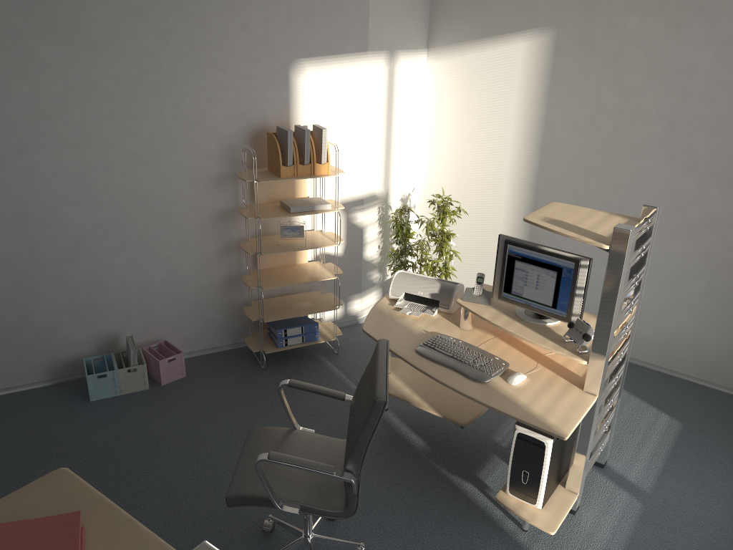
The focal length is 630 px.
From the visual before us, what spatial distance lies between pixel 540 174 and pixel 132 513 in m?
3.59

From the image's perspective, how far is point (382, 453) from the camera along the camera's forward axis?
12.2 feet

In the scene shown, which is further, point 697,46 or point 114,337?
point 114,337

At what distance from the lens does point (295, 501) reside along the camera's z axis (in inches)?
103

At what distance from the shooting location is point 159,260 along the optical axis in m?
4.36

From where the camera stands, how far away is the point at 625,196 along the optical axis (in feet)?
14.8

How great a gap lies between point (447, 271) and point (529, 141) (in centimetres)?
117

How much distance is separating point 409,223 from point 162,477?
2.74m

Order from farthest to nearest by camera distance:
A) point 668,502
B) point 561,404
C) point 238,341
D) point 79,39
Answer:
point 238,341 > point 79,39 > point 668,502 > point 561,404

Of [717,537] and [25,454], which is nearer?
[717,537]

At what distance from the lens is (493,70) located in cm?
482

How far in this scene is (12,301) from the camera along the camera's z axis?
4.03 metres

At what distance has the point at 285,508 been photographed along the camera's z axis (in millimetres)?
2579

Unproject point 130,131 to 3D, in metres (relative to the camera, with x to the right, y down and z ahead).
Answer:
(-1.48, -0.90, 3.98)

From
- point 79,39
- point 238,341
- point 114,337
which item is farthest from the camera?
point 238,341

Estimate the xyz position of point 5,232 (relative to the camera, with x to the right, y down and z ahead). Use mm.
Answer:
(-2200, -259, 3867)

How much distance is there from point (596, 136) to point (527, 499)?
2.63m

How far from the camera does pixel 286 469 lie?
9.09ft

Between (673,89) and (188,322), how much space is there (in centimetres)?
368

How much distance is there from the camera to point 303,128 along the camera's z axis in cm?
418

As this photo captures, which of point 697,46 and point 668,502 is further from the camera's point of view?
point 697,46

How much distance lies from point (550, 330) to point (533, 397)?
0.45m

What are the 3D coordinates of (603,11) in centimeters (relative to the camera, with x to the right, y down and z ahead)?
(158, -177, 425)
